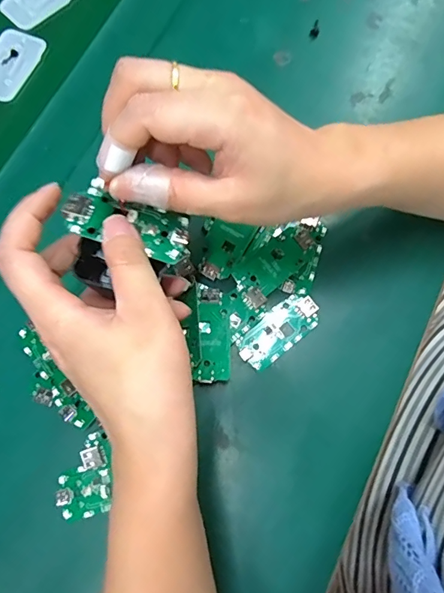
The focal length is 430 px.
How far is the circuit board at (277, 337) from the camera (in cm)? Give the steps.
Opposite edges: (242, 360), (314, 301)
Actual span ≈ 6.6 cm
Span in pixels = √((314 - 242)² + (360 - 301)²) = 93 px
Distance from the camera = focal length × actual span / span in pixels = 430 × 6.6 / 93 = 30.5 cm
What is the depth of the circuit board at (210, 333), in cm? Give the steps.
Opposite edges: (215, 288), (212, 383)
Actual span ≈ 6.5 cm
Span in pixels = √((215 - 212)² + (383 - 288)²) = 95 px
Distance from the camera = focal length × actual span / span in pixels = 430 × 6.5 / 95 = 29.4 cm
